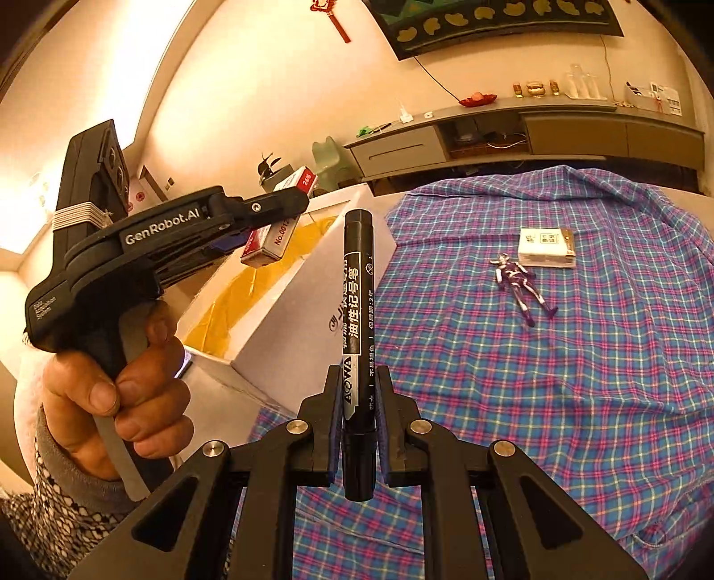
Estimate the camera's range to the point at x=192, y=220. Roughly is fine. Tell me briefly.
=> The range from the camera to the point at x=192, y=220 is 4 in.
Estimate the camera's range to the point at x=550, y=383. Roughly is fine. Tell me briefly.
=> The range from the camera to the point at x=550, y=383 is 7 in.
Estimate the camera's range to the point at x=402, y=220. Roughly is fine. Tell me briefly.
=> The range from the camera to the point at x=402, y=220 is 19 in.
Estimate the camera's range to the point at x=411, y=332. Roughly is fine. Tell me briefly.
=> The range from the camera to the point at x=411, y=332 is 12 in.
Estimate the camera's range to the point at x=242, y=195. Roughly is fine. Tell me briefly.
=> The range from the camera to the point at x=242, y=195 is 119 in.
